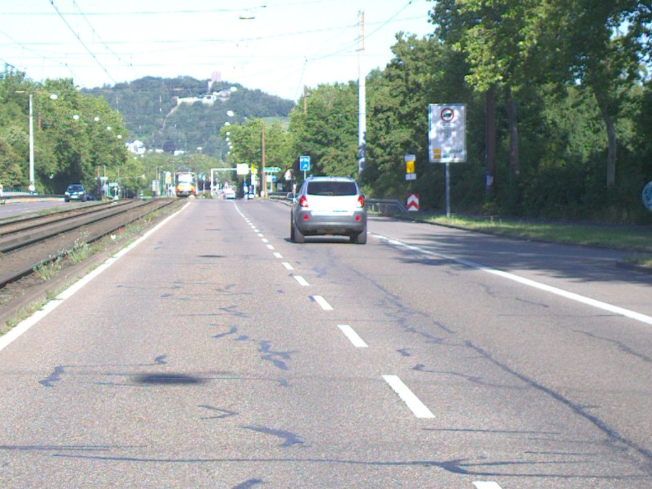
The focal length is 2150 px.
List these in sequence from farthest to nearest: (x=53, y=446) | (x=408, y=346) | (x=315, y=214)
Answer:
(x=315, y=214)
(x=408, y=346)
(x=53, y=446)

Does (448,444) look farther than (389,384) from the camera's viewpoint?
No

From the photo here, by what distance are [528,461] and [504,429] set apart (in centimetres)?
149

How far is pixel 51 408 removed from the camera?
46.5 feet

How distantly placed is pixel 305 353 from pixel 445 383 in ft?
9.71

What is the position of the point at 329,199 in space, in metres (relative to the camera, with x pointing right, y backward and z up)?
(0.08, -53.27, 1.09)

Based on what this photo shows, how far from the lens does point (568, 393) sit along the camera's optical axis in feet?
51.8

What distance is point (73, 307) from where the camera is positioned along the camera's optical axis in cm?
2507

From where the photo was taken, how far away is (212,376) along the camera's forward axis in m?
16.7

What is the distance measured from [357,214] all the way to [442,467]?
41.6m

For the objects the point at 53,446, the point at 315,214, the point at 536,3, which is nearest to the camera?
the point at 53,446

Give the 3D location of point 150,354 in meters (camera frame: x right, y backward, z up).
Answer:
(-1.51, -18.50, -0.95)

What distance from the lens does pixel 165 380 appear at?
16.3m

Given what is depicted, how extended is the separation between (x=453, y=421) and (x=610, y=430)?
1.04 meters

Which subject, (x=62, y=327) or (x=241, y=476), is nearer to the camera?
(x=241, y=476)

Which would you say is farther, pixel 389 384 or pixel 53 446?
pixel 389 384

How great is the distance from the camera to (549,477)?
1129 centimetres

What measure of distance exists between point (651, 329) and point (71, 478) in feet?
41.6

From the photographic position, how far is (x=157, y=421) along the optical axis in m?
13.5

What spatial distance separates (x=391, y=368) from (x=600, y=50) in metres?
53.9

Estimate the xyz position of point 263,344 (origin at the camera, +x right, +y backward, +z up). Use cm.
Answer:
(-57, -1994, -93)

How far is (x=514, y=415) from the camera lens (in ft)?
47.0

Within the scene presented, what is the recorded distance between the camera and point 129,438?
12.6 meters
